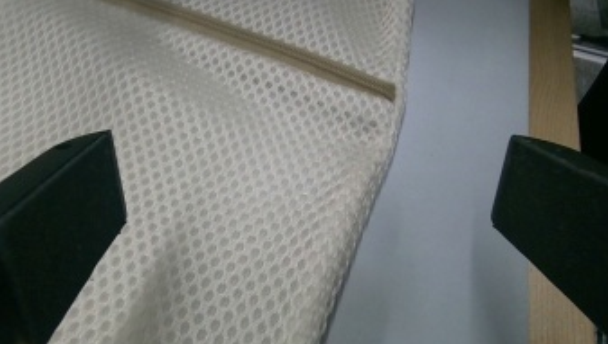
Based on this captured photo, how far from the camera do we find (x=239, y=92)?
5.59 inches

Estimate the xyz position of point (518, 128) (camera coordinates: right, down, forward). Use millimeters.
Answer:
(87, -18, 163)

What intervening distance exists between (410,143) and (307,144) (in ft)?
0.139

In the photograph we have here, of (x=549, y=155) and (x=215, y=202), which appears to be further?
(x=215, y=202)

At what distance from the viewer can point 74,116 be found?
0.133 metres

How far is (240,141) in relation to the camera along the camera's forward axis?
13.5 centimetres

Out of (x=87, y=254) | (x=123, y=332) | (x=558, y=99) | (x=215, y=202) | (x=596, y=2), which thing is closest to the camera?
(x=87, y=254)

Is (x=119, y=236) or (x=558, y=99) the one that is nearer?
(x=119, y=236)

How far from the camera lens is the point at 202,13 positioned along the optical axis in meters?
0.157

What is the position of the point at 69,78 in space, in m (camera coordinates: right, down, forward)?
(-0.086, -0.035, 0.138)

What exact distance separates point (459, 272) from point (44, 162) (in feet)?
0.395

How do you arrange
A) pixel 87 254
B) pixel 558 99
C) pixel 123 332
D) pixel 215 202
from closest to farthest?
pixel 87 254 < pixel 123 332 < pixel 215 202 < pixel 558 99

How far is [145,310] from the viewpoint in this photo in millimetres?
108

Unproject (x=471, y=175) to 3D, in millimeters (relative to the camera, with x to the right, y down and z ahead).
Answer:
(62, 1, 149)

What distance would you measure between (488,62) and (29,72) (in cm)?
18.9

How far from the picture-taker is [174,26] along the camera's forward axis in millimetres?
152

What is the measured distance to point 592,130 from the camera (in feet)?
1.188

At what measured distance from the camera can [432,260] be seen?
13.1 cm

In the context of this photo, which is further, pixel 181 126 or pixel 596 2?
pixel 596 2

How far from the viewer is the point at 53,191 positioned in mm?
65

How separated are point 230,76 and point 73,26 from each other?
6.6 centimetres

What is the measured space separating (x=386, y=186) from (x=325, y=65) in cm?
5.1

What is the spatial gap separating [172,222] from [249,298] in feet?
0.111
